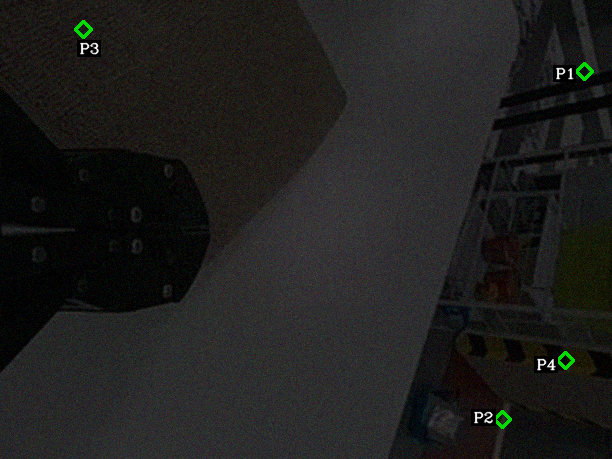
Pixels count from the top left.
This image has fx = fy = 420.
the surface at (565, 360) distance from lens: 68 inches.
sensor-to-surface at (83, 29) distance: 8 inches.
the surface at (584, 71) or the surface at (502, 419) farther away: The surface at (584, 71).
